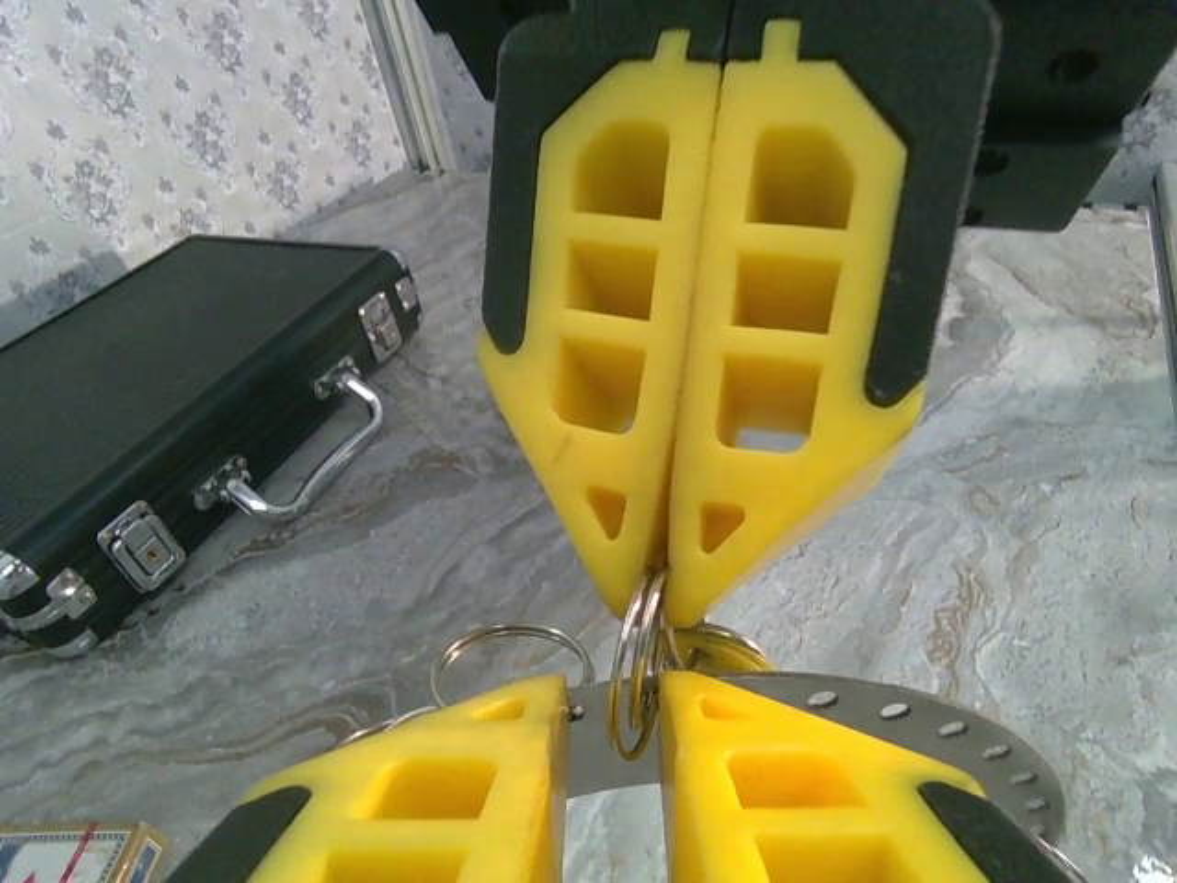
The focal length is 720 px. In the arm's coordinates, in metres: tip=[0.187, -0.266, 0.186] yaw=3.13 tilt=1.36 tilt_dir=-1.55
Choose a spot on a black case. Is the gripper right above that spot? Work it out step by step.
Black case: pixel (173, 378)
Where the gripper would land: (607, 714)
Offset right in the image ≈ -0.249 m
Offset up in the image ≈ 0.272 m
Image right, in the arm's axes = (cos(yaw), sin(yaw)) = (cos(3.13), sin(3.13)) = (-1.000, 0.012)
Image up, in the arm's axes = (-sin(yaw), cos(yaw)) = (-0.012, -1.000)
Move = offset right × image right + offset up × image up = -0.249 × (-1.000, 0.012) + 0.272 × (-0.012, -1.000) = (0.246, -0.275) m
New position = tip + move = (0.187, -0.266) + (0.246, -0.275) = (0.433, -0.541) m
Distance to move = √(0.246² + (-0.275)²) = 0.369 m
Lined up (within 0.02 m)? 0.369 ≥ 0.02, so no
